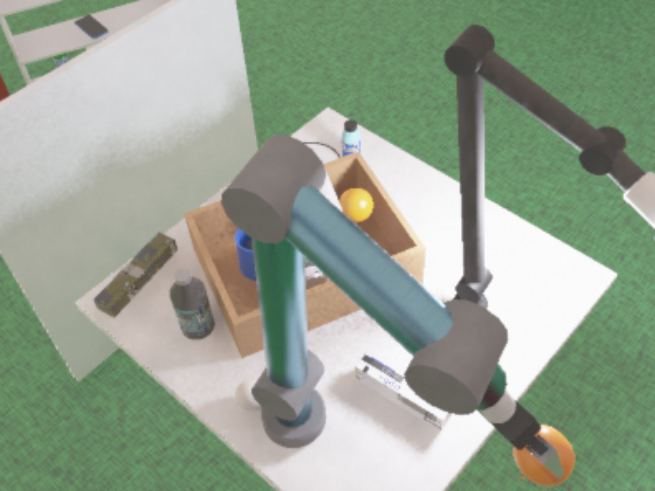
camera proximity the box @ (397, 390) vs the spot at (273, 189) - the spot at (273, 189)
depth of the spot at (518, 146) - 284 cm
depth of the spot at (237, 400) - 141 cm
